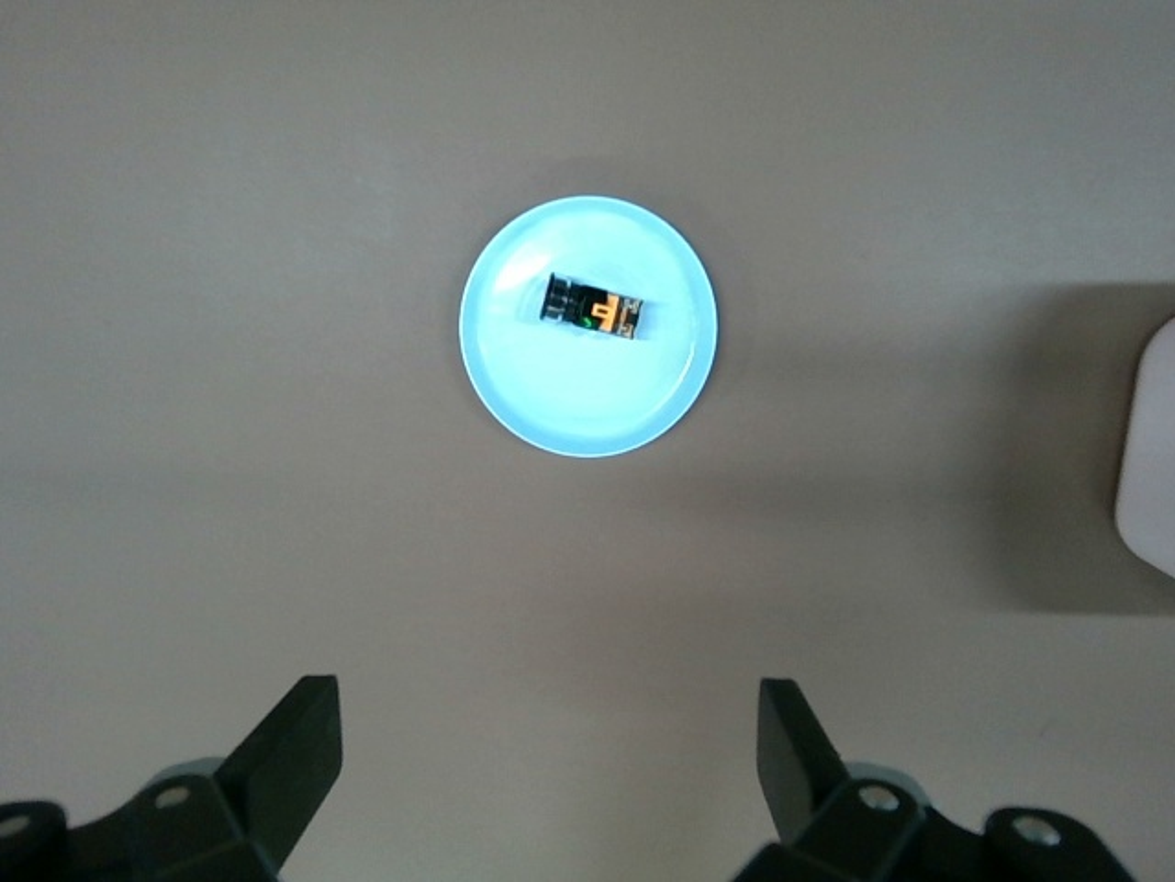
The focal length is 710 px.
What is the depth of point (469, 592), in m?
0.576
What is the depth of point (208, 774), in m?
0.114
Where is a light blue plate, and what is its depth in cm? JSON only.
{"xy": [573, 390], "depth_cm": 53.3}
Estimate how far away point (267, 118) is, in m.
0.504
